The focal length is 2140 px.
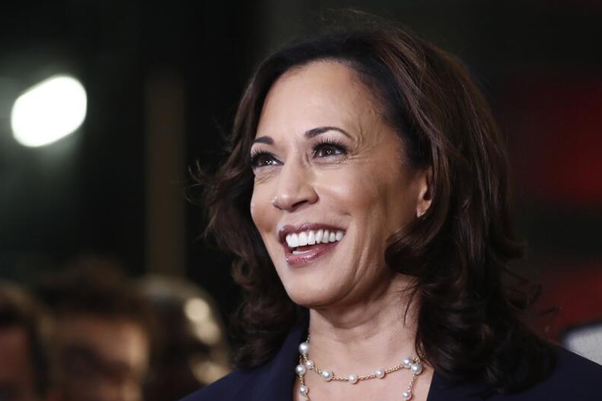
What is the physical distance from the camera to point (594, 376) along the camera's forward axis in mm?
4146

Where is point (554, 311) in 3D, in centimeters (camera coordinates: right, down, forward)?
(54, 24, 452)

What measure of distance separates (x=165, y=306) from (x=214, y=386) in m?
3.60

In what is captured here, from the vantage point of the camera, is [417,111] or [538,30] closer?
[417,111]

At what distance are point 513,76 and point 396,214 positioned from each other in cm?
524

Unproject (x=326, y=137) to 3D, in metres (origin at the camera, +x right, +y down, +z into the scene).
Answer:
(0.05, -0.12, 4.19)

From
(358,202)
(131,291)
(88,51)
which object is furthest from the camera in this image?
(88,51)

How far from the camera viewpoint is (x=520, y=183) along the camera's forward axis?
30.7ft

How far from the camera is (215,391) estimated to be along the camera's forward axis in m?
4.57

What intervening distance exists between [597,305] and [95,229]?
392 cm

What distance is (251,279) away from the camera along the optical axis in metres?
4.83

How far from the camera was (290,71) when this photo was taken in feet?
14.9

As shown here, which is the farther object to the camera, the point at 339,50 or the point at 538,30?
the point at 538,30

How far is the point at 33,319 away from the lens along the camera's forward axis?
6.35 meters

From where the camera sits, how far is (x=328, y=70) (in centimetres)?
438

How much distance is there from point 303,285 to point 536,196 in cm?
532

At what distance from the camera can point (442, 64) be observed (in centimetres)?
450

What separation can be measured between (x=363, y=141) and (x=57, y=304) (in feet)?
12.4

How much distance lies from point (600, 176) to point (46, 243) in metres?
4.23

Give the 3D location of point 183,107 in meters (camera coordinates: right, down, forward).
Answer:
(-0.67, -0.53, 12.25)

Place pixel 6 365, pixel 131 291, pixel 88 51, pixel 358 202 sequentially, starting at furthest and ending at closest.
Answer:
pixel 88 51, pixel 131 291, pixel 6 365, pixel 358 202

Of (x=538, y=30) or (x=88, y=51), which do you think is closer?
(x=538, y=30)

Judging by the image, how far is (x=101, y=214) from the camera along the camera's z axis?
12.4 m
